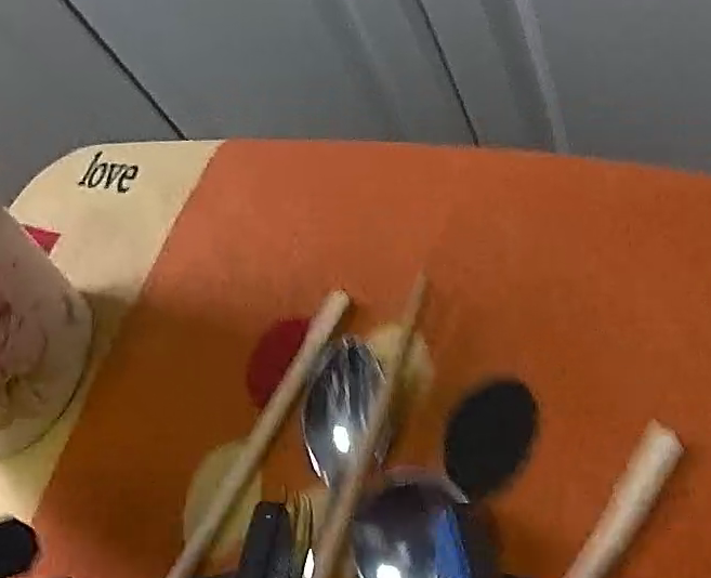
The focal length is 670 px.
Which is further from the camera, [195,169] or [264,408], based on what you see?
[195,169]

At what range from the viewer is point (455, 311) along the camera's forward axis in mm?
216

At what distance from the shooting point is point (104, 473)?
24.0 cm

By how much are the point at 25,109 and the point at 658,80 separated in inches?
26.81

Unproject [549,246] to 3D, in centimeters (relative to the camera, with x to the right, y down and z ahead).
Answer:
(6.4, -1.5, 21.5)

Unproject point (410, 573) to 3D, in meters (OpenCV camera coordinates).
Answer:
(0.014, 0.071, 0.157)

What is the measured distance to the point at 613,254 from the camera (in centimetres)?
20.3

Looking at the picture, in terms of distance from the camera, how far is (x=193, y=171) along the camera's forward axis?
1.046ft

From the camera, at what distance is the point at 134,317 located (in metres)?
0.280

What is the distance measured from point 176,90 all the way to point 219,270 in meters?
0.630

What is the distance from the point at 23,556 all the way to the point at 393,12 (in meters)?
0.523

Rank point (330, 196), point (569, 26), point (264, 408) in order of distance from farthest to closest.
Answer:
point (569, 26) > point (330, 196) > point (264, 408)

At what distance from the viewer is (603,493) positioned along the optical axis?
0.544 ft

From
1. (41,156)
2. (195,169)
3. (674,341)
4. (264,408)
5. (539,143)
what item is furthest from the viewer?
(41,156)

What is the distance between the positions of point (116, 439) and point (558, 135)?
506 millimetres

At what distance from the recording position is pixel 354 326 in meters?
0.229

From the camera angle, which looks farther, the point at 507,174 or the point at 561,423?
the point at 507,174

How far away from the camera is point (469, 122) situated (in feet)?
2.146

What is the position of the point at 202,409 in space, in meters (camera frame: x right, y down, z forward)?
(-0.056, 0.043, 0.236)

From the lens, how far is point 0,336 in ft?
0.765

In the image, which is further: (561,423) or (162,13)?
(162,13)

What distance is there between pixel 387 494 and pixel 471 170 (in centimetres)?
13.0

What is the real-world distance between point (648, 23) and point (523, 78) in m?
0.140
